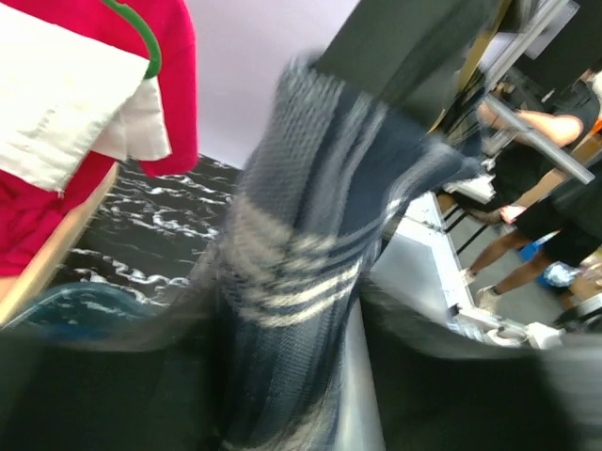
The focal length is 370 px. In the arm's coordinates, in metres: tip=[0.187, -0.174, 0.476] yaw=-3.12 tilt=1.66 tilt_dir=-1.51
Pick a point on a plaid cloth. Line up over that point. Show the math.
Plaid cloth: pixel (340, 162)
Going straight down, the gripper lands: below the image
Gap right in the image ≈ -0.022 m
Gap up in the image ≈ -0.028 m (as if seen from straight overhead; perspective puts the point's pixel above the landing spot)
Image right, in the arm's axes = (cos(yaw), sin(yaw)) = (cos(-3.12), sin(-3.12)) = (-1.000, -0.022)
Image up, in the arm's axes = (-sin(yaw), cos(yaw)) = (0.022, -1.000)
Move = gap right × image right + gap up × image up = -0.022 × (-1.000, -0.022) + (-0.028) × (0.022, -1.000) = (0.021, 0.028) m
New position = tip + move = (0.187, -0.174) + (0.021, 0.028) = (0.208, -0.146) m
Distance to move = √(0.021² + 0.028²) = 0.035 m
Lined up before the move (within 0.02 m)? 0.035 ≥ 0.02, so no
